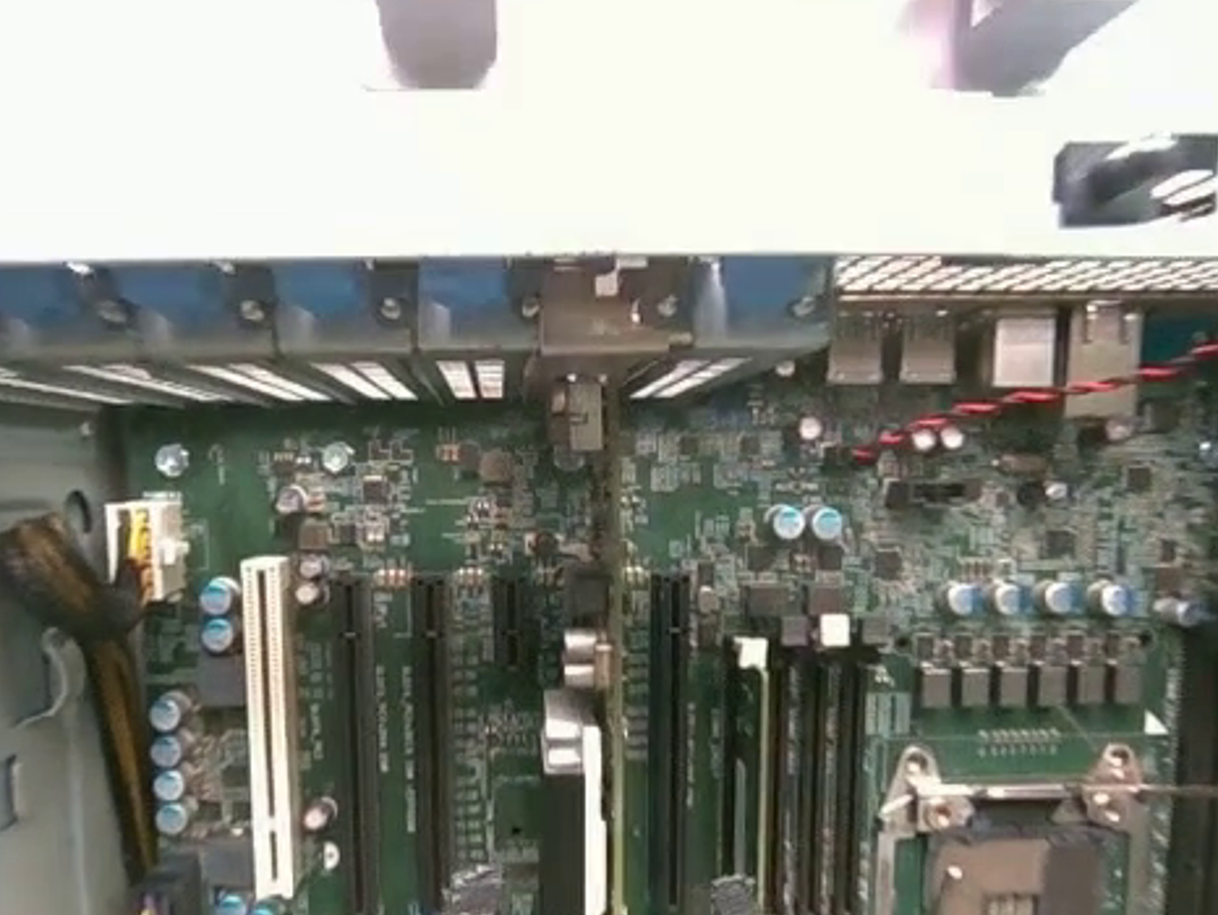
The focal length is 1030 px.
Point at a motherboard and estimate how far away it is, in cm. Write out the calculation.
Pixel: (534, 667)
Edge pixels: (161, 829), (1185, 699)
Span in pixels = sqrt((1185 - 161)^2 + (829 - 699)^2) = 1032 px
True span: about 27.6 cm
Distance from the camera = focal length * true span / span in pixels = 1030 * 27.6 / 1032 = 27.5 cm
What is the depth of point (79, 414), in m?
0.246
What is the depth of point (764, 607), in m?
0.266
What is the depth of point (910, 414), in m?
0.265
